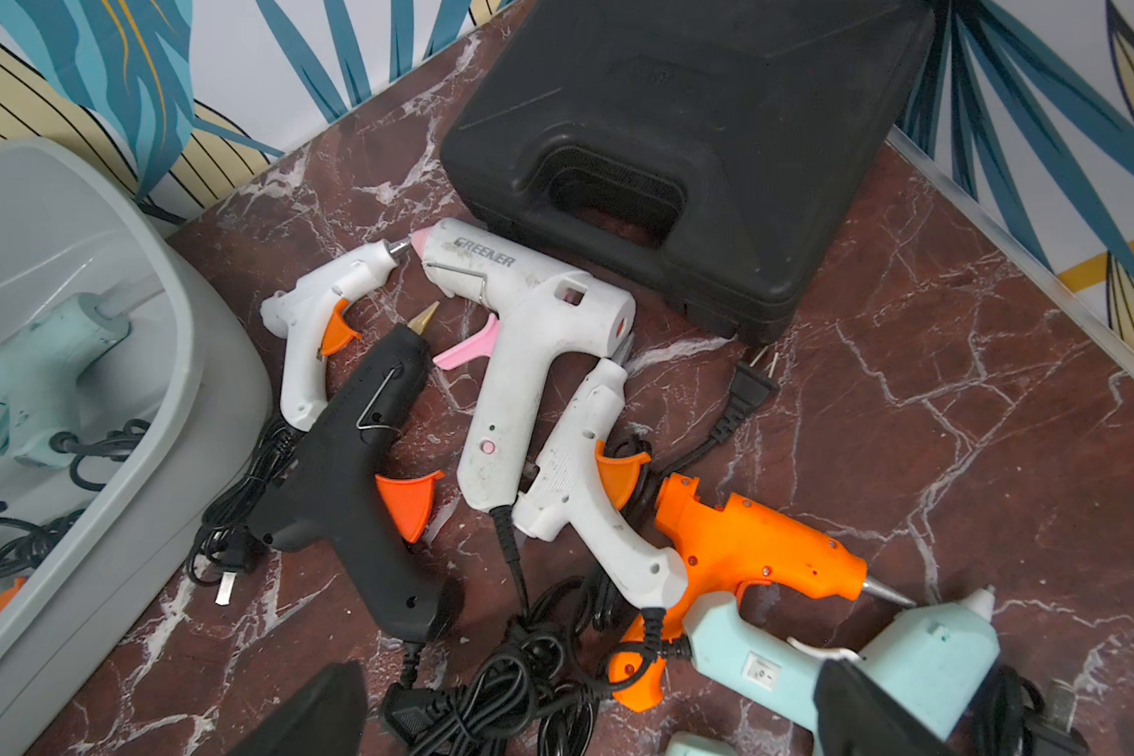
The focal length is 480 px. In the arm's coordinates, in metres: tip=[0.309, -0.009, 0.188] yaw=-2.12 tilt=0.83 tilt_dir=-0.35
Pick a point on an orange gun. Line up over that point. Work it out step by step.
Orange gun: at (741, 546)
Where the gripper would land: (646, 640)
Gap right in the picture ≈ 0.045 m
Gap up in the picture ≈ 0.039 m
Picture right, in the arm's axes = (cos(yaw), sin(yaw)) = (cos(-2.12), sin(-2.12)) = (-0.522, -0.853)
Picture up, in the arm's axes = (-sin(yaw), cos(yaw)) = (0.853, -0.522)
Move = gap right · picture right + gap up · picture up = 0.045 · (-0.522, -0.853) + 0.039 · (0.853, -0.522) = (0.010, -0.059) m
New position = tip + move = (0.309, -0.009) + (0.010, -0.059) = (0.319, -0.068) m
Distance to move = √(0.010² + (-0.059)²) = 0.060 m
Lined up before moving (within 0.02 m)? 0.060 ≥ 0.02, so no
